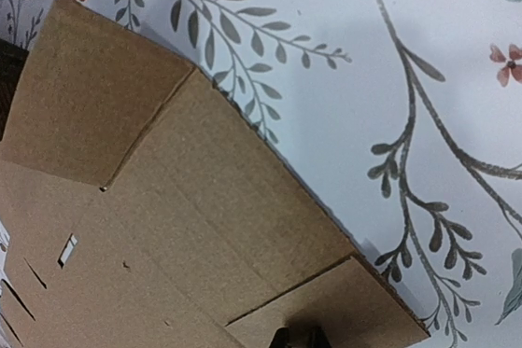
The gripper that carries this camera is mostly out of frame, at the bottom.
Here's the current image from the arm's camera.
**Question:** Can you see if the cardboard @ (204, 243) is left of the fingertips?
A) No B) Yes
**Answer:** B) Yes

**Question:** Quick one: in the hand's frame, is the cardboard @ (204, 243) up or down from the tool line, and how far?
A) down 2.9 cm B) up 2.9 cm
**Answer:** B) up 2.9 cm

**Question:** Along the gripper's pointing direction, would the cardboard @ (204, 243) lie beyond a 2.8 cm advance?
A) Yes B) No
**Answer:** B) No

